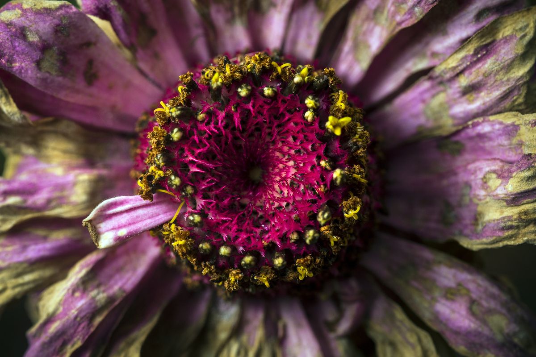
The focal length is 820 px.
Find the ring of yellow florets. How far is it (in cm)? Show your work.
Pixel: (257, 171)
Endpoints: (218, 59), (298, 280)
Apparent size = √((298 − 218)² + (280 − 59)²) = 235 px
Physical size ≈ 2.5 cm
Distance = focal length × physical size / apparent size = 820 × 2.5 / 235 = 8.7 cm
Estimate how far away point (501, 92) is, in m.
0.086
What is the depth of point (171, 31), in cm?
9.4
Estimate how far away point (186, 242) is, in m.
0.083
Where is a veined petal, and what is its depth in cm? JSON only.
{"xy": [127, 217], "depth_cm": 8.3}
